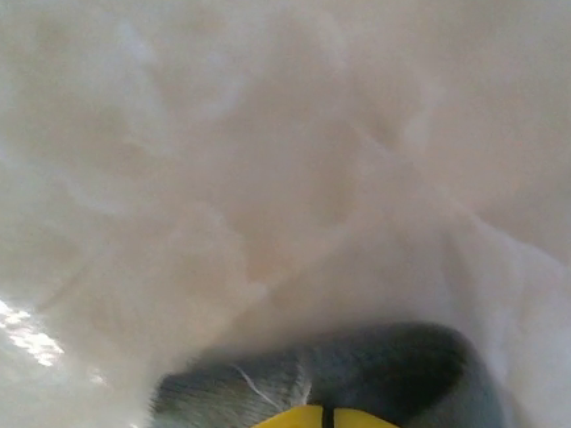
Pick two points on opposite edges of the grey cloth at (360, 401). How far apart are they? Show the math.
Real size ≈ 7.1 cm
Edges: (153, 401), (499, 402)
Apparent size = sqrt((499 - 153)^2 + (402 - 401)^2) = 346 px
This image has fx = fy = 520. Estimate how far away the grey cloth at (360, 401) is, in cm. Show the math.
Distance from the camera = focal length * real size / apparent size = 520 * 7.1 / 346 = 10.7 cm
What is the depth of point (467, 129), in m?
0.10
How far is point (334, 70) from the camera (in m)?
0.09
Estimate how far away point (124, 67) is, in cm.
8.4
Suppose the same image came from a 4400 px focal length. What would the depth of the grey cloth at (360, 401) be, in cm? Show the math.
Distance from the camera = focal length * real size / apparent size = 4400 * 7.1 / 346 = 90.3 cm
